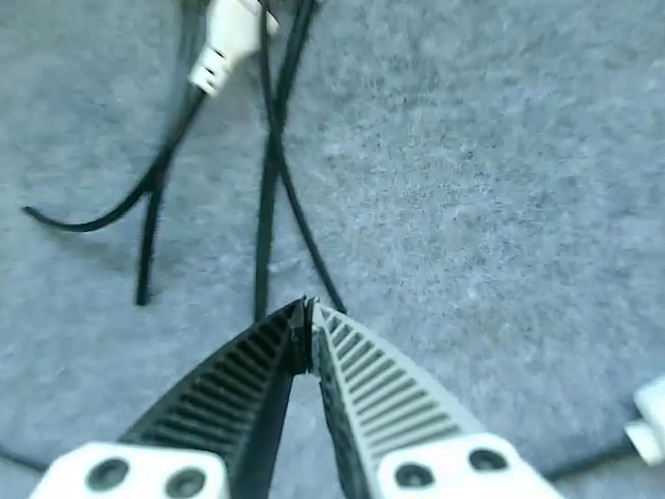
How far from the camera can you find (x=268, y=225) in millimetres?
193

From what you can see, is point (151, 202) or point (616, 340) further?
point (151, 202)

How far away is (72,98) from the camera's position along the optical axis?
225 millimetres

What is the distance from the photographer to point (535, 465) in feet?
0.52

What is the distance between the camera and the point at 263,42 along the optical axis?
0.19 m

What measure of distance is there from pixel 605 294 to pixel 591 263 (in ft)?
0.04

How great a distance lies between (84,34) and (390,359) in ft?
0.71

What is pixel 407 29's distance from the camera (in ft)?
0.60

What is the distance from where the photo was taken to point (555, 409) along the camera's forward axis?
0.520 ft

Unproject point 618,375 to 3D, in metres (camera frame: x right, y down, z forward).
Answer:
(0.094, 0.040, 0.153)

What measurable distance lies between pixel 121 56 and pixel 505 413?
221 millimetres

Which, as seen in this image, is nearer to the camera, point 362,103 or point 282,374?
point 282,374

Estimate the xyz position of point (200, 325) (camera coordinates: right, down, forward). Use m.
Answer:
(-0.056, 0.031, 0.199)

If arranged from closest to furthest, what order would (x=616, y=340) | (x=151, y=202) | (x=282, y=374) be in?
(x=282, y=374), (x=616, y=340), (x=151, y=202)

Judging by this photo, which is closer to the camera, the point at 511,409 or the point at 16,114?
the point at 511,409

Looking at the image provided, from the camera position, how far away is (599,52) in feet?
0.53

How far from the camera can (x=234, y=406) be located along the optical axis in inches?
3.62

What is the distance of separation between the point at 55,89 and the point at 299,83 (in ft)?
0.41

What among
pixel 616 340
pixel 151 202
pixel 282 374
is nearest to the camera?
pixel 282 374

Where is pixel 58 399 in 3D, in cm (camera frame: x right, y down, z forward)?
(-12.6, 6.8, 21.7)

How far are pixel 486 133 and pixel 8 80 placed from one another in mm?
233

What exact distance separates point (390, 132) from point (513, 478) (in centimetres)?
13.7

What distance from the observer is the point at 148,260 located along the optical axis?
203mm
